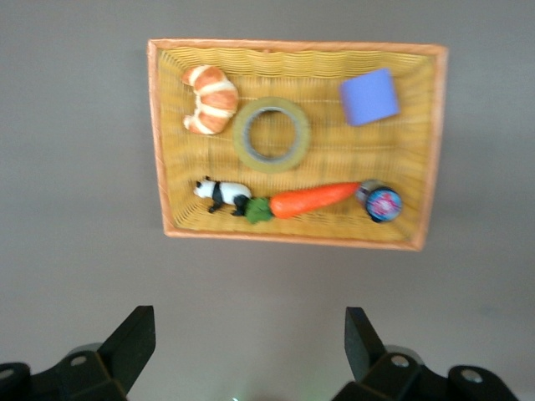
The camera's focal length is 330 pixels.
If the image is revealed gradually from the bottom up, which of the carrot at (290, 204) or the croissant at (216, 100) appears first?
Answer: The carrot.
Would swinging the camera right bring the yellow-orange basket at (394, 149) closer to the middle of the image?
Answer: Yes.
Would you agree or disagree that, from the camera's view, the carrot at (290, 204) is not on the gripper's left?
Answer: Agree.
